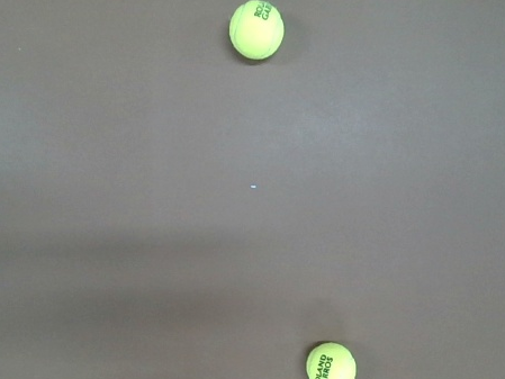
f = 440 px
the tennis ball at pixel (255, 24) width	2.6 inches
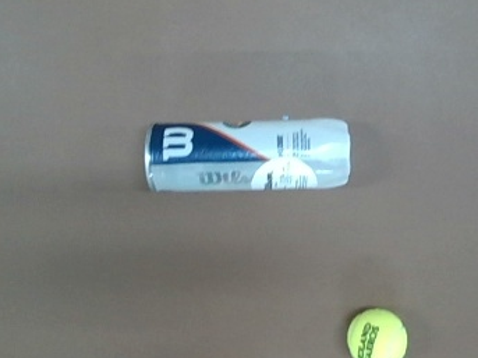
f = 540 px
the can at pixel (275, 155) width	2.8 inches
